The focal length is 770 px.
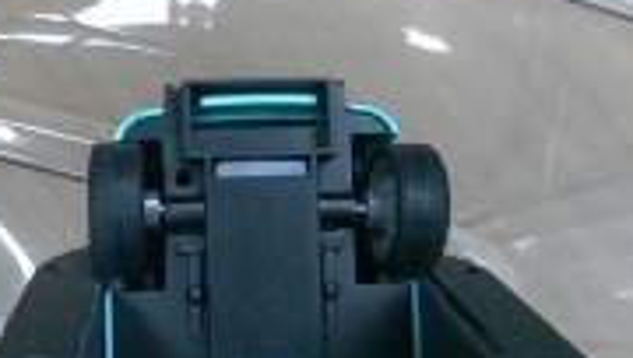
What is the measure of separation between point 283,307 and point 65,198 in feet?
0.46

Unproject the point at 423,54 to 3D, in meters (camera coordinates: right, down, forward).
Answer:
(0.030, -0.036, 0.239)

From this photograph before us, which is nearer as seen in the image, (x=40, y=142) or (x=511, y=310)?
(x=511, y=310)

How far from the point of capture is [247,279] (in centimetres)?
9.2

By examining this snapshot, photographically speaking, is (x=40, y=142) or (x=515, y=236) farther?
(x=515, y=236)

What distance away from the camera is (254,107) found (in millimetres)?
100

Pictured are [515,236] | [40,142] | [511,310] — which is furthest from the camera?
[515,236]

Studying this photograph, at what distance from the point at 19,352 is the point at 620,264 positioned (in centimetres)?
20.6

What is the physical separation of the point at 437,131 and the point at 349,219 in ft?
0.47

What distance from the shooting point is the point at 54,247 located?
21.1cm

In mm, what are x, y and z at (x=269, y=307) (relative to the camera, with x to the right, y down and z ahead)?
(-6, 16, 92)

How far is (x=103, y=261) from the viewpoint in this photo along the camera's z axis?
0.09 m

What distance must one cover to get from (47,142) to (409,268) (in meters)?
0.15

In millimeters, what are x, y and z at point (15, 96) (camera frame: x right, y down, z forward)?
(-87, -24, 214)

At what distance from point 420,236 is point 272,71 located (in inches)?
5.58

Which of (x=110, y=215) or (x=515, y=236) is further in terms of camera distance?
(x=515, y=236)

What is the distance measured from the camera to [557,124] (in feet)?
0.80

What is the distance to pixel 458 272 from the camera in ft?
0.33

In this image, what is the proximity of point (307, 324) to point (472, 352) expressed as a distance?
0.02m

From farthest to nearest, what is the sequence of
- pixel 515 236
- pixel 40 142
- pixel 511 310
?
pixel 515 236 → pixel 40 142 → pixel 511 310

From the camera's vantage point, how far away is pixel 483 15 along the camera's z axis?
244 millimetres

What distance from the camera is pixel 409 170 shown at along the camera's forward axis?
96 millimetres

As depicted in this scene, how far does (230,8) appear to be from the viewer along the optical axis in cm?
22.9
